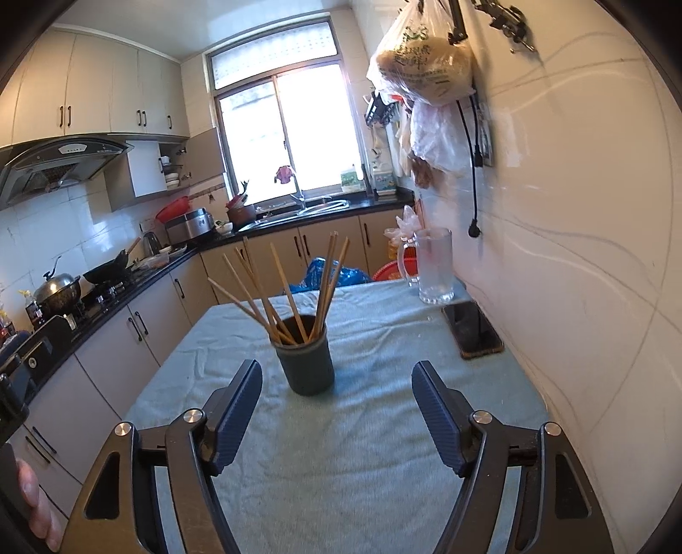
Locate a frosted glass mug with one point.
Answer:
(433, 266)

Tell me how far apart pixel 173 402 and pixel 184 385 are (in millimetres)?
48

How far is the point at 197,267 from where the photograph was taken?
5.133 ft

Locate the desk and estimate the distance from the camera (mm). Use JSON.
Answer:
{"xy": [362, 447], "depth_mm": 278}

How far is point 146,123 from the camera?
1.14m

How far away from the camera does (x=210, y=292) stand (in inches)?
66.73

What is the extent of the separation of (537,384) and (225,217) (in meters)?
2.25

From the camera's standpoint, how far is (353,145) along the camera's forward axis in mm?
1841

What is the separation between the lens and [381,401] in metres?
0.34

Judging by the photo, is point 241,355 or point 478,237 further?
point 478,237

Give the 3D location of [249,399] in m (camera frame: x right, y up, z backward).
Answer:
(-0.035, -0.042, -0.096)

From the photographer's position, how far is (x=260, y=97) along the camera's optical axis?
1.68 meters

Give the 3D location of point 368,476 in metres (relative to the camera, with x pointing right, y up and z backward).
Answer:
(0.037, -0.203, -0.240)

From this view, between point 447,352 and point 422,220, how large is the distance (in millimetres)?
1035

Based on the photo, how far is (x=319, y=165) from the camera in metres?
1.92

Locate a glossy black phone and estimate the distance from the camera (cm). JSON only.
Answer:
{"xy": [471, 330], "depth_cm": 42.0}

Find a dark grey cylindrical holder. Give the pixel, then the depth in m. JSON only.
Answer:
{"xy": [306, 362], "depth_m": 0.344}

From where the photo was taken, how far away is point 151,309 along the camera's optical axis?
3.619ft

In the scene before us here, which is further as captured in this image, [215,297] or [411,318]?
[215,297]

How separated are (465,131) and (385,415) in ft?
2.25

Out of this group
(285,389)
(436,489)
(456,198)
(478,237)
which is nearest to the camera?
(436,489)
